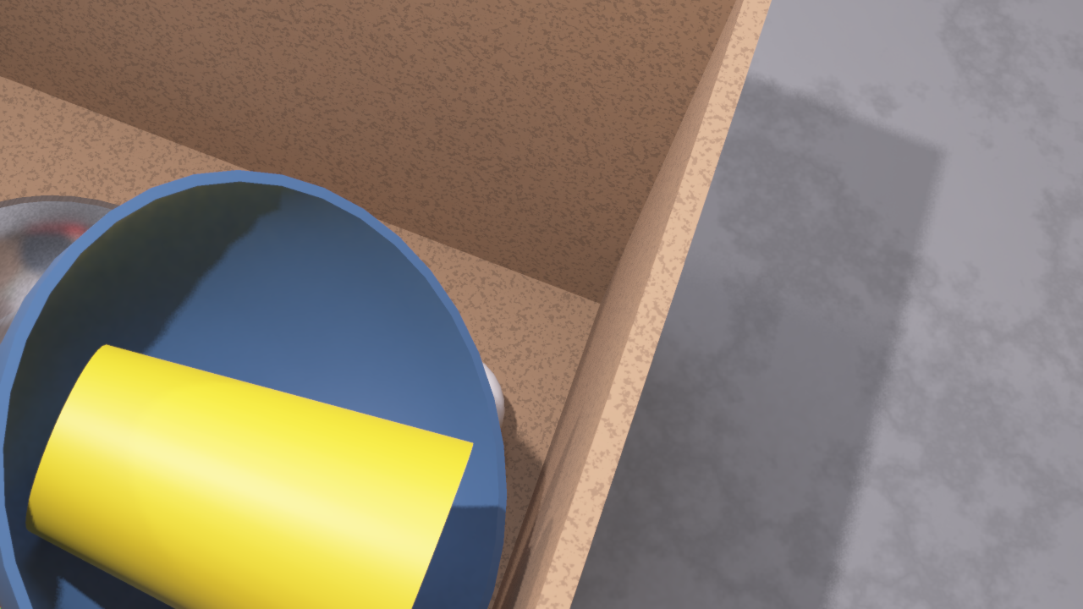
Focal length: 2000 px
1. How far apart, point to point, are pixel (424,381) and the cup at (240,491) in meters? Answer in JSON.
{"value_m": 0.103}
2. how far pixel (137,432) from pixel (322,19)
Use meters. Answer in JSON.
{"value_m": 0.216}
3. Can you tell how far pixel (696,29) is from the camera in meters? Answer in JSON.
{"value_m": 0.602}
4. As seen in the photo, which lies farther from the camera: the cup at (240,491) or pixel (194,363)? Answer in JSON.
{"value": "pixel (194,363)"}
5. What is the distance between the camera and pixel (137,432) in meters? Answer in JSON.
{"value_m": 0.478}
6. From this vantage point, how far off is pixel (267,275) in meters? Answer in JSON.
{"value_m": 0.554}
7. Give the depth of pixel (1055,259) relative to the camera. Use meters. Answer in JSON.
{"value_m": 0.798}
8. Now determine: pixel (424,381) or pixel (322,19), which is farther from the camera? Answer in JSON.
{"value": "pixel (322,19)"}
